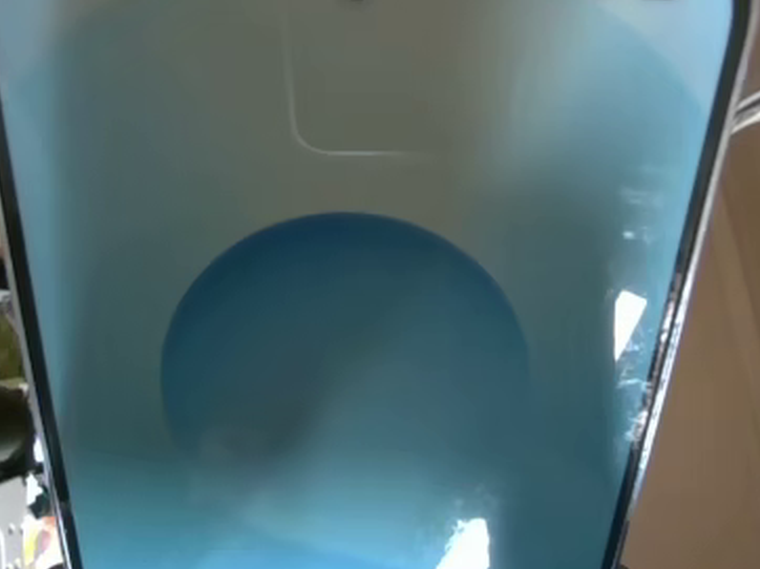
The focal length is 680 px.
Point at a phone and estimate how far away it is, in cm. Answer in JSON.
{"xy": [351, 181], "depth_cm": 6.5}
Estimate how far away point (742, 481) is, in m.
0.91
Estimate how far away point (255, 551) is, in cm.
8.3
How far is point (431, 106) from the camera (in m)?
0.06
